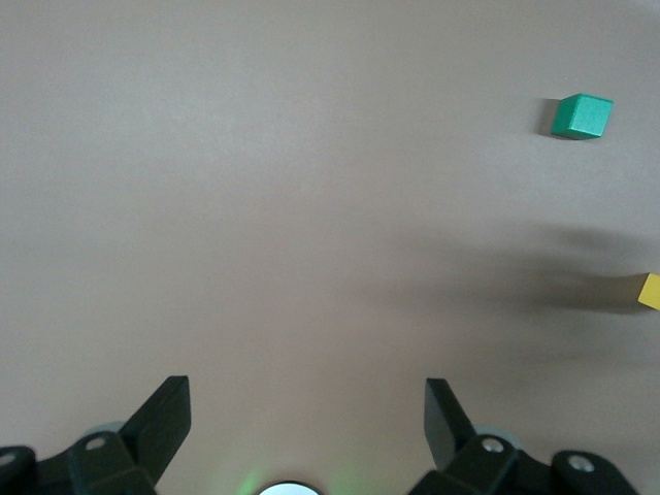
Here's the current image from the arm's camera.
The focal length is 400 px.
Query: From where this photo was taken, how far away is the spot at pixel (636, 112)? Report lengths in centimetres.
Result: Roughly 58.5 centimetres.
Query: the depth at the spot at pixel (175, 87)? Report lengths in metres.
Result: About 0.594 metres from the camera.
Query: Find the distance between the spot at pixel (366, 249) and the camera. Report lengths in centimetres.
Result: 63.4 centimetres from the camera.
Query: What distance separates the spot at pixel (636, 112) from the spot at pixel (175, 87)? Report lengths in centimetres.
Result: About 68.5 centimetres.
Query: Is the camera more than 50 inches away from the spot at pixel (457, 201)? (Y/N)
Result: N.
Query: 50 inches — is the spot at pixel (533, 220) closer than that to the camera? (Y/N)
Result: Y.
